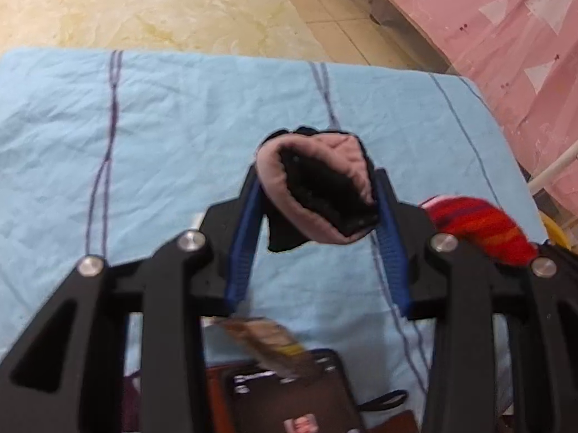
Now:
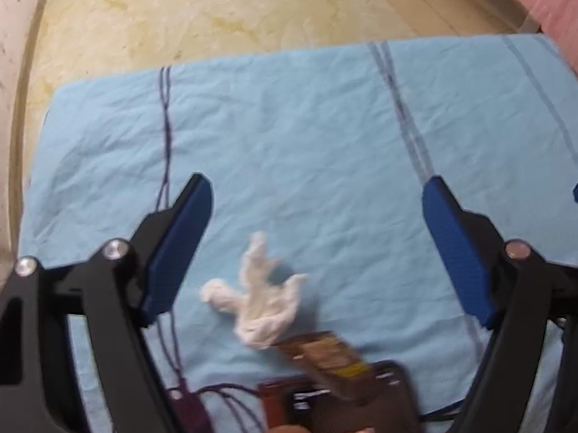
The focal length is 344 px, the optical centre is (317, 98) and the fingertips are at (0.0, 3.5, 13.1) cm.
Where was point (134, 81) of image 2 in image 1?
[85, 58]
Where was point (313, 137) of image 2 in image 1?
[253, 136]
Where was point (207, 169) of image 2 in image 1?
[150, 151]
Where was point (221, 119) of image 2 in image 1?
[167, 107]
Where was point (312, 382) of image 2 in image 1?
[254, 363]
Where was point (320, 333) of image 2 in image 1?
[255, 318]
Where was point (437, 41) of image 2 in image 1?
[371, 69]
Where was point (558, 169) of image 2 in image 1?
[473, 191]
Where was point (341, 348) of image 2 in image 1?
[280, 330]
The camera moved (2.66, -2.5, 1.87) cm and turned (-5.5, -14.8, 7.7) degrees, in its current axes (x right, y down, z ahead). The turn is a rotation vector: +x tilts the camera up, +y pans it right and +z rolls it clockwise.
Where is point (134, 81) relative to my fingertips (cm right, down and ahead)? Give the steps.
Match in image 1: (85, 58)
Lens distortion: too large to triangulate
Depth by eye ≈ 29.7 cm
Right of the camera ≈ -17.6 cm
Down from the camera ≈ -1.6 cm
From the fingertips = (right, down, depth) - fingertips = (-17.6, -1.6, 29.7) - (0.0, 3.5, 13.1) = (-17.6, -5.1, 16.6) cm
Would the fingertips close on that exact spot? no
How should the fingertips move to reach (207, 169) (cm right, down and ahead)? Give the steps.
Match in image 1: (150, 151)
Lens distortion: too large to triangulate
Depth by eye ≈ 25.1 cm
Right of the camera ≈ -8.4 cm
Down from the camera ≈ 5.4 cm
From the fingertips = (right, down, depth) - fingertips = (-8.4, 5.4, 25.1) - (0.0, 3.5, 13.1) = (-8.4, 1.9, 12.0) cm
Would the fingertips close on that exact spot? no
